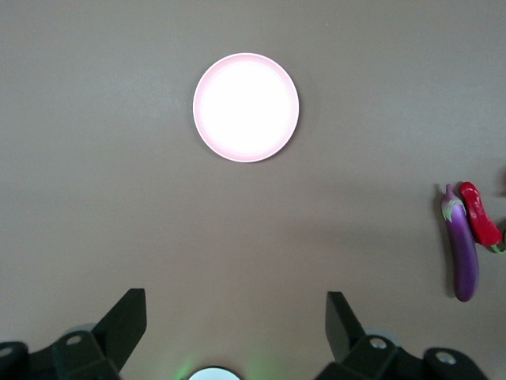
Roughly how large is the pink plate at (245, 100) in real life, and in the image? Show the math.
True size ≈ 19.8 cm
Edges: (245, 53), (245, 161)
Apparent size = 161 - 53 = 108 px
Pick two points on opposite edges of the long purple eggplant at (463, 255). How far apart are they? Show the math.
True size ≈ 23.4 cm
Edges: (452, 187), (470, 299)
Apparent size = √((470 - 452)² + (299 - 187)²) = 113 px
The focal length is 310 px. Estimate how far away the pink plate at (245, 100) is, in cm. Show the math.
Distance from the camera = focal length · true size / apparent size = 310 · 19.8 / 108 = 56.8 cm
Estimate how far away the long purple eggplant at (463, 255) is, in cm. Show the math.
Distance from the camera = focal length · true size / apparent size = 310 · 23.4 / 113 = 64.2 cm
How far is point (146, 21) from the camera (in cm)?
57.1
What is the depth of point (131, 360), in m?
0.714
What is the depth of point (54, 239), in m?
0.661
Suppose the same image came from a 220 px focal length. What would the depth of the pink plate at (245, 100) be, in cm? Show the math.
Distance from the camera = focal length · true size / apparent size = 220 · 19.8 / 108 = 40.3 cm
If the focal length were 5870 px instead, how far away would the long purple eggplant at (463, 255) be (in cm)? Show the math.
Distance from the camera = focal length · true size / apparent size = 5870 · 23.4 / 113 = 1215.6 cm
